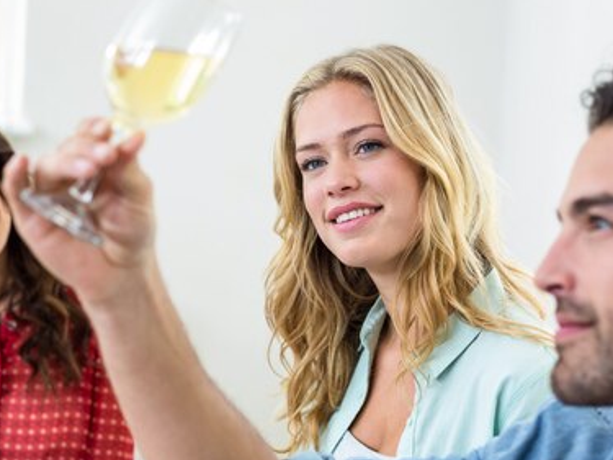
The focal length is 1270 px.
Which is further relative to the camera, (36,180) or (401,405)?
(401,405)

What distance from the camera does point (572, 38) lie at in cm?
291

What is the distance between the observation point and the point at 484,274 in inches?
75.4

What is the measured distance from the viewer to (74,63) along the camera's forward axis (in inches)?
131

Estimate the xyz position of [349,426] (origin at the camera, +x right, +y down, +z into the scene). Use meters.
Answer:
(0.06, 0.29, 1.90)

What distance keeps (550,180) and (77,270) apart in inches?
81.6

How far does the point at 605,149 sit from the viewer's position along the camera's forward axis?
1149 mm

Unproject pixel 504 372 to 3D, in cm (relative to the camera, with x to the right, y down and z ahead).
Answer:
(27, 19, 171)

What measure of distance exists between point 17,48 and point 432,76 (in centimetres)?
184

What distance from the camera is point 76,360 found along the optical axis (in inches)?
92.3

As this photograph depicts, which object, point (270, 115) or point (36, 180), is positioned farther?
point (270, 115)

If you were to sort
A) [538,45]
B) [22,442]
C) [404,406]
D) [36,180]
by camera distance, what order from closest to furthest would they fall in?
[36,180] → [404,406] → [22,442] → [538,45]

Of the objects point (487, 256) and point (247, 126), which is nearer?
point (487, 256)

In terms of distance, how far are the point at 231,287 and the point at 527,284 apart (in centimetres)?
160

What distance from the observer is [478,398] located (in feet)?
5.68

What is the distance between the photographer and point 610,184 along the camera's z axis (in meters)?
1.12

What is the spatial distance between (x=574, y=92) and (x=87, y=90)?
1270 mm

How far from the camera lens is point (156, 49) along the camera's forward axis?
103 cm

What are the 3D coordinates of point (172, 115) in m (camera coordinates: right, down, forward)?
(-0.11, -0.10, 1.07)

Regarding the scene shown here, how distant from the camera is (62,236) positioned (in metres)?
1.05

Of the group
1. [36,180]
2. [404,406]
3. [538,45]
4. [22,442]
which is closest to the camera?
[36,180]

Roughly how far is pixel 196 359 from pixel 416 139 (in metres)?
0.76

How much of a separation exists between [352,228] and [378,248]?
0.05 metres
